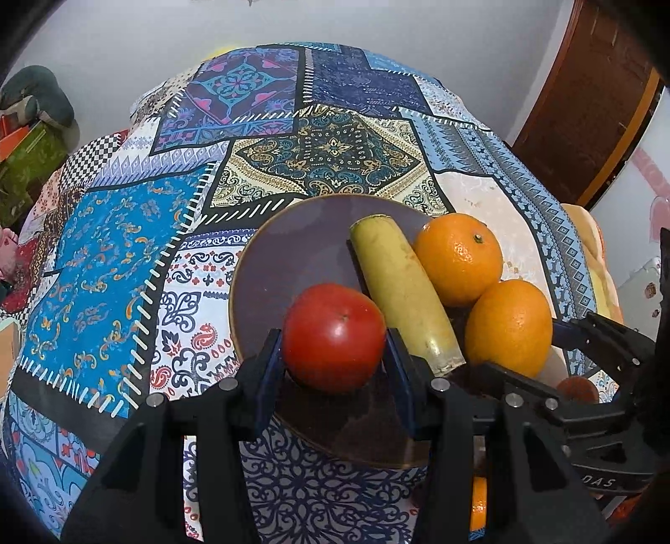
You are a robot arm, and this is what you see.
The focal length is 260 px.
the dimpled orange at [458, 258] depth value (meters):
0.143
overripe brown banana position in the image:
Not in frame.
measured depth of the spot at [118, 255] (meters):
0.163
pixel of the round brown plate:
[289, 250]
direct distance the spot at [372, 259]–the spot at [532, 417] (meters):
0.120
